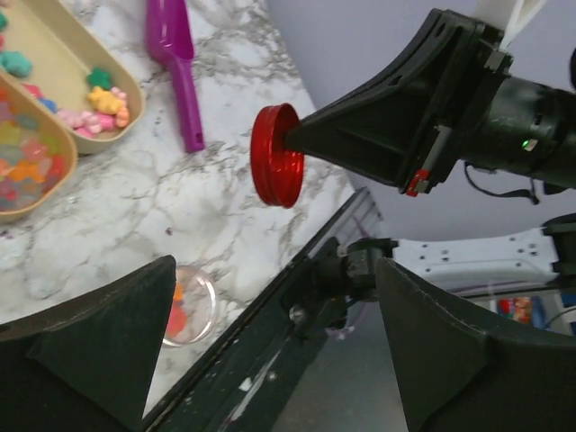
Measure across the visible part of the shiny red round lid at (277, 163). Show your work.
Physical size ≈ 5.9 cm
Edges: (277, 105), (277, 205)
Size in pixels = 205 - 105 = 100 px
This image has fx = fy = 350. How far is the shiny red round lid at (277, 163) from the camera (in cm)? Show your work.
Depth = focal length · physical size / size in pixels = 350 · 5.9 / 100 = 20.6 cm
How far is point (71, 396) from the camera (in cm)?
7.8
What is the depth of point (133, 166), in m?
0.397
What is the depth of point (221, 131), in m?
0.518
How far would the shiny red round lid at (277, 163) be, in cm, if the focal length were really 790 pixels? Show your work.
Depth = focal length · physical size / size in pixels = 790 · 5.9 / 100 = 46.6 cm
